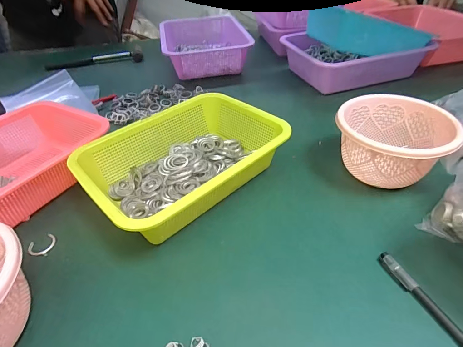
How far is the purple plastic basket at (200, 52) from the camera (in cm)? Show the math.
Opposite edges: (161, 51), (254, 42)
True span ≈ 25.8 cm
Span in the image = sqrt((254 - 161)^2 + (51 - 42)^2) = 93 px
Focal length ≈ 280 px
Depth = focal length * true span / span in the image = 280 * 25.8 / 93 = 77.7 cm
